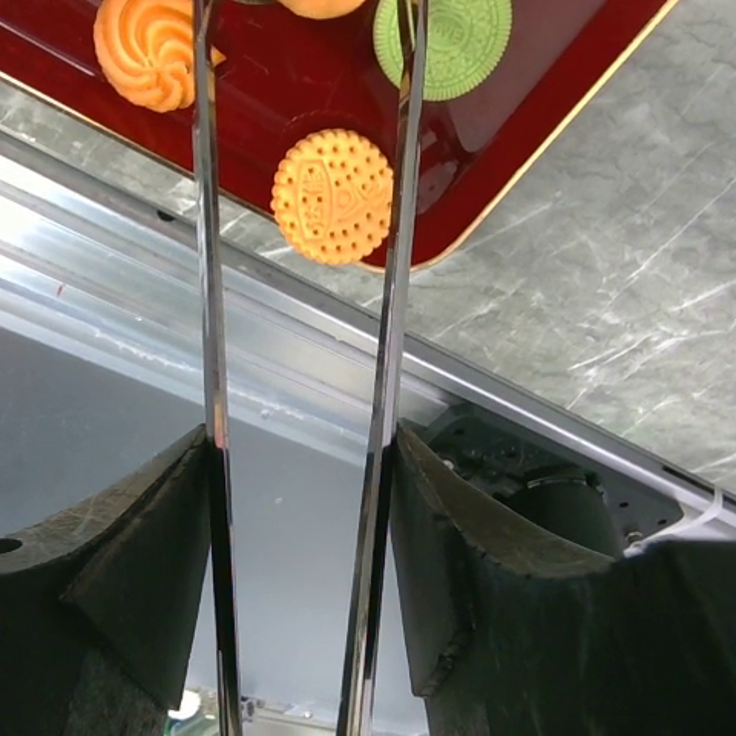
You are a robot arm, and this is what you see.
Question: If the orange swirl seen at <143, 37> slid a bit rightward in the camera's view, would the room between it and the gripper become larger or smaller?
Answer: smaller

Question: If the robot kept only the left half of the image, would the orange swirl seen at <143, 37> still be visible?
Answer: yes

